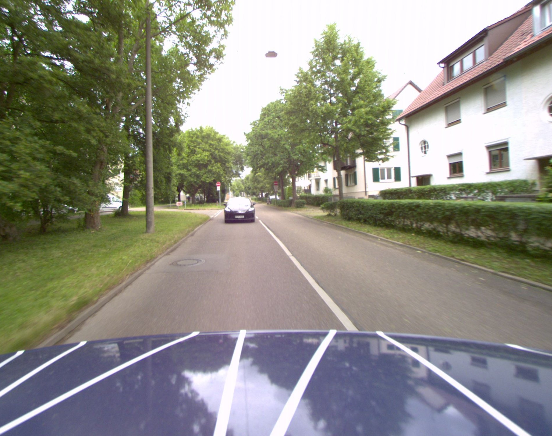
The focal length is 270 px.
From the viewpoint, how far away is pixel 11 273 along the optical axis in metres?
5.39

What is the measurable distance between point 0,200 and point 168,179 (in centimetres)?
1692

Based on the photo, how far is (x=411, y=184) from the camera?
19.5 metres

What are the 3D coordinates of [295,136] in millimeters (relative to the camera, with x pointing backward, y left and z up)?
(-13403, -894, 4129)

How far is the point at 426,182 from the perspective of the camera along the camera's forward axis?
18606 millimetres

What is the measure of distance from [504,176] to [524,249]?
9314 millimetres

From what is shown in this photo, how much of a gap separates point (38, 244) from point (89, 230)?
6.86 ft

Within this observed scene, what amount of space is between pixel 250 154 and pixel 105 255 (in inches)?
775

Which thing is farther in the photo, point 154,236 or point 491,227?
point 154,236

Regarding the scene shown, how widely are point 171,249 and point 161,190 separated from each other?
43.4 ft

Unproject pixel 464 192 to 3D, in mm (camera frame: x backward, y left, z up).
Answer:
(-11714, -7430, 1074)

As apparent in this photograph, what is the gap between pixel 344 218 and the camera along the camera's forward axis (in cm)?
1390

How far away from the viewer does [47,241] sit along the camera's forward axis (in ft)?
31.2

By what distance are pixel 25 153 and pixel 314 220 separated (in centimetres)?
1433

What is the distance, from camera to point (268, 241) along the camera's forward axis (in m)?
9.88

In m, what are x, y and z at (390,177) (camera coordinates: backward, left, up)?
(-30.19, -12.01, 4.47)

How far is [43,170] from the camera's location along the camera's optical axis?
19.3 feet

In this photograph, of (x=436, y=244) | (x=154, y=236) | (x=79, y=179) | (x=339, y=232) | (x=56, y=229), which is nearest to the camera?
(x=436, y=244)

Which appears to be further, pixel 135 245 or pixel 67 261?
pixel 135 245

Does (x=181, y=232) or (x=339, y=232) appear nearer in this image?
(x=181, y=232)

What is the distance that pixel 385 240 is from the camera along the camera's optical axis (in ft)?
31.0

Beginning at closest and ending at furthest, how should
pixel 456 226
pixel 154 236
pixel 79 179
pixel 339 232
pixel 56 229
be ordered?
pixel 456 226
pixel 79 179
pixel 154 236
pixel 339 232
pixel 56 229

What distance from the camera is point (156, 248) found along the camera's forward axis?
25.3 ft
